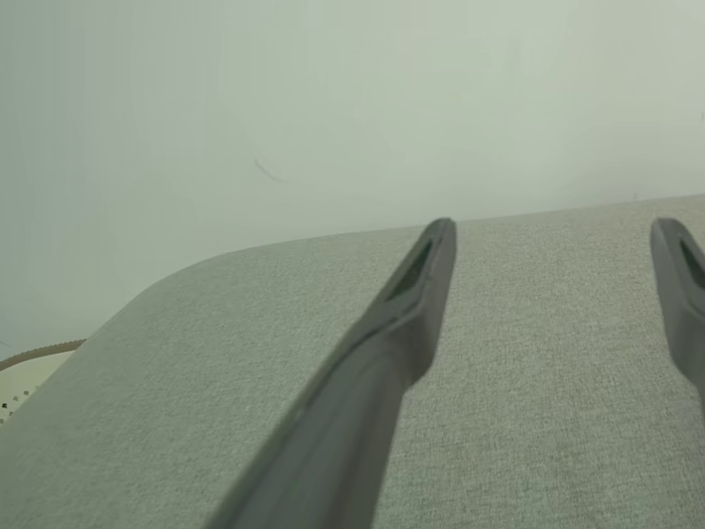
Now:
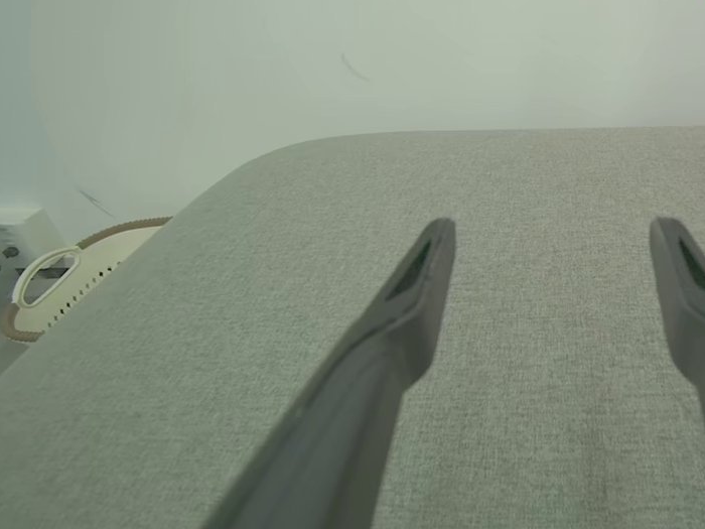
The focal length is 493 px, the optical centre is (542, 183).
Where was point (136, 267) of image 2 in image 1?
[24, 424]
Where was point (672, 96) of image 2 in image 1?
[590, 172]
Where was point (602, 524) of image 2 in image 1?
out of view
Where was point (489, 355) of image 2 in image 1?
[405, 493]
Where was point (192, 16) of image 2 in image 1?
[93, 131]
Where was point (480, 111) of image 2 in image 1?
[404, 203]
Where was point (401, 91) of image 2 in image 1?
[321, 190]
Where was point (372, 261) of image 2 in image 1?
[282, 395]
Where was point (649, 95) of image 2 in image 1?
[568, 173]
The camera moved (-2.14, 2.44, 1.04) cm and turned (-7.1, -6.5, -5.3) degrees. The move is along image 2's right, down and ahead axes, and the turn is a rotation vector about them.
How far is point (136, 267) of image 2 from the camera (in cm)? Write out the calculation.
Match in image 1: (24, 424)
Lens distortion: too large to triangulate
Depth by eye ≈ 31.3 cm
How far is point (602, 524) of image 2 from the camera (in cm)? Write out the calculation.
Match in image 1: out of view, so can't triangulate
Depth by eye ≈ 16.0 cm
